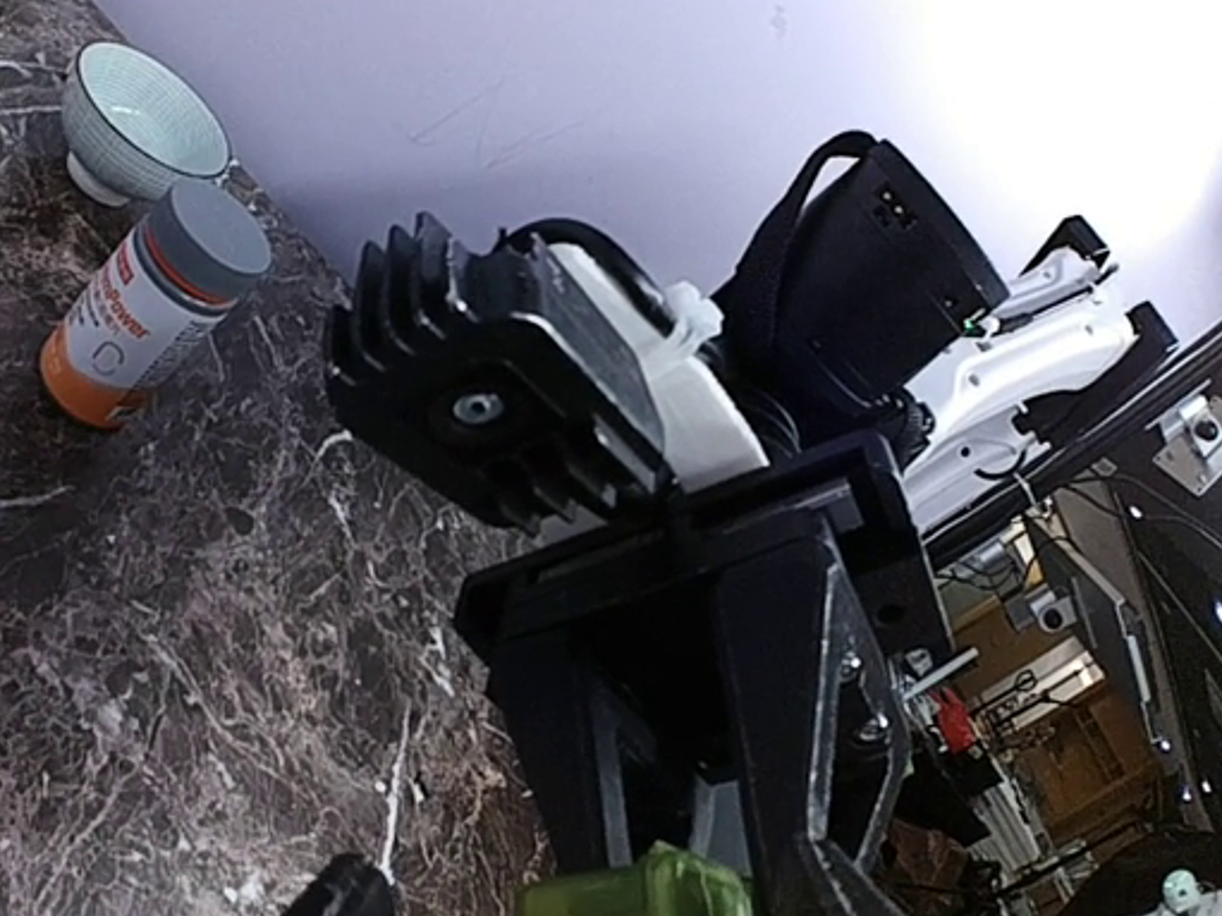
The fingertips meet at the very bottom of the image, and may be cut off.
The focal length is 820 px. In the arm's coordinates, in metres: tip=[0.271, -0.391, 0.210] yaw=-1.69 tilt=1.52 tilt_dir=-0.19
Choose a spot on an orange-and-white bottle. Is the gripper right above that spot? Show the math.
Orange-and-white bottle: pixel (197, 252)
Spot straight below the gripper: (587, 888)
Gap right in the picture ~ -0.108 m
Gap up in the picture ~ 0.218 m
Picture right, in the arm's axes = (cos(yaw), sin(yaw)) = (cos(-1.69), sin(-1.69)) = (-0.119, -0.993)
Picture up, in the arm's axes = (-sin(yaw), cos(yaw)) = (0.993, -0.119)
Move = gap right * picture right + gap up * picture up = -0.108 * (-0.119, -0.993) + 0.218 * (0.993, -0.119) = (0.229, 0.081) m
Target = tip + move = (0.271, -0.391) + (0.229, 0.081) = (0.500, -0.310) m
Length of the move = sqrt(0.229**2 + 0.081**2) = 0.243 m
Lined up (within 0.02 m)? 0.243 >= 0.02, so no
